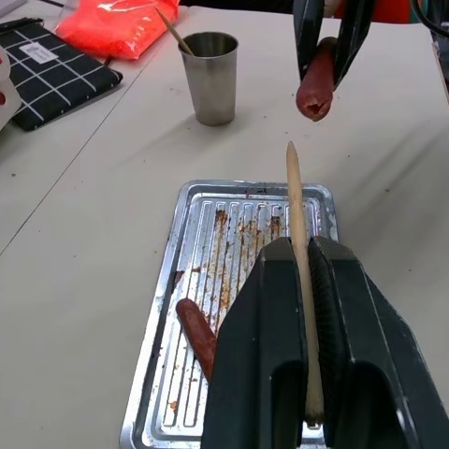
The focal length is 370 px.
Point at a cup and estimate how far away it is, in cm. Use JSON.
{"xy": [210, 77], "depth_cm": 37.0}
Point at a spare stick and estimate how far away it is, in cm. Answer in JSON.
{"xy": [172, 30], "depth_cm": 37.4}
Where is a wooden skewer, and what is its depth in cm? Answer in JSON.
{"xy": [296, 220], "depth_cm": 10.3}
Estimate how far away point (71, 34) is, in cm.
51.7
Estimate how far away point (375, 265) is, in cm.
29.6
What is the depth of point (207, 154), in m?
0.39
